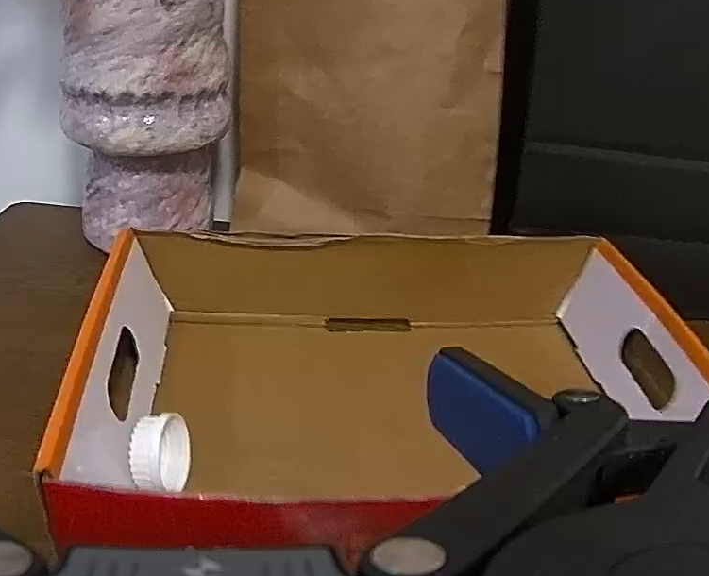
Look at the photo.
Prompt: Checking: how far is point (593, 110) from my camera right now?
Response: 46.9 centimeters

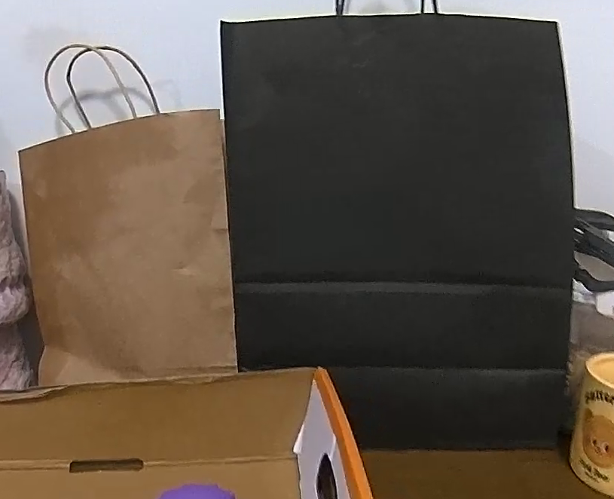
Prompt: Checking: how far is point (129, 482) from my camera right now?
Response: 35.6 centimeters

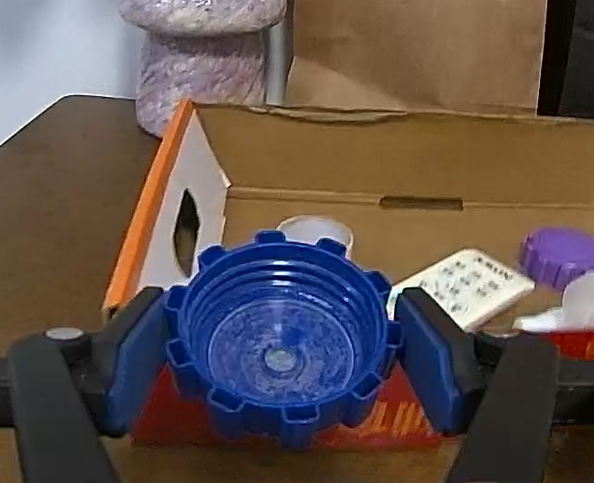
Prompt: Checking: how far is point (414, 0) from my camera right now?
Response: 49.4 centimeters

